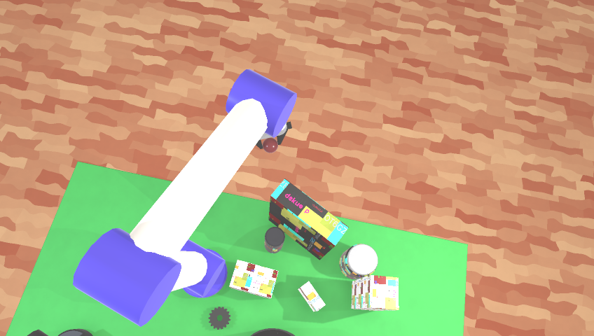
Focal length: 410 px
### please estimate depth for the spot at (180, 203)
Roughly 636 mm

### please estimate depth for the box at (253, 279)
Roughly 1086 mm

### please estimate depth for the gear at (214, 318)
Roughly 1102 mm

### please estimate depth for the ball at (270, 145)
Roughly 1094 mm

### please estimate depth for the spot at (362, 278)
Roughly 1060 mm

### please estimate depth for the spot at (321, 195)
Roughly 2041 mm

